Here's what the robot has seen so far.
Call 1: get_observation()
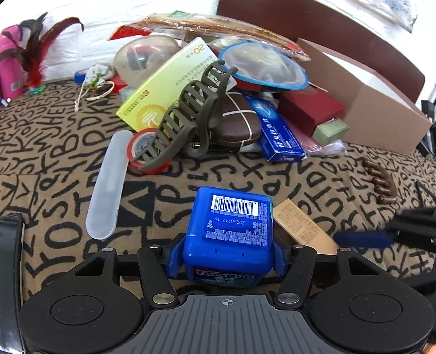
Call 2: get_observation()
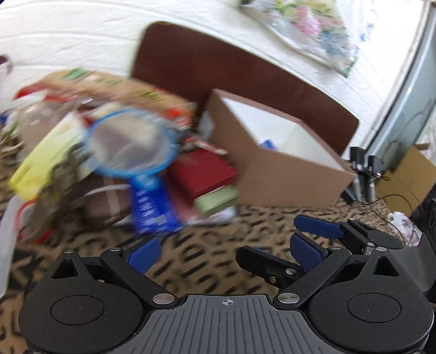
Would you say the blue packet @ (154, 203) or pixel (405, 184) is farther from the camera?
pixel (405, 184)
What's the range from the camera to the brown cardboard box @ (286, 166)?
33.5 cm
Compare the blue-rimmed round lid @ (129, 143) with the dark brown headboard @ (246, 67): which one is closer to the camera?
the blue-rimmed round lid
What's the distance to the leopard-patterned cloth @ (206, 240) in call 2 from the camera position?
28.0 cm
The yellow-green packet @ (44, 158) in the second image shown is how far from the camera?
16.9 cm
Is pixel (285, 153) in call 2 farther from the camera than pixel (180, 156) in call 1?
yes
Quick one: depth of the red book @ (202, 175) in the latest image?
28.9 cm
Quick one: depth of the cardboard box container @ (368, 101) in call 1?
26.6 cm
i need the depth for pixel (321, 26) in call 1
39.5 cm
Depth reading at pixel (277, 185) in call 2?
36.2 cm
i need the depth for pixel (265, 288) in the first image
15.1 cm
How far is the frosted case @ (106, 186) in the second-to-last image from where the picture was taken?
18.8 cm
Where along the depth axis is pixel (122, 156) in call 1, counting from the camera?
21.5 cm
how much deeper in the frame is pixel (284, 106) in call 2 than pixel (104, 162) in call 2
42.0 cm
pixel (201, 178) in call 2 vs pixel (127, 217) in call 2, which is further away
pixel (201, 178) in call 2
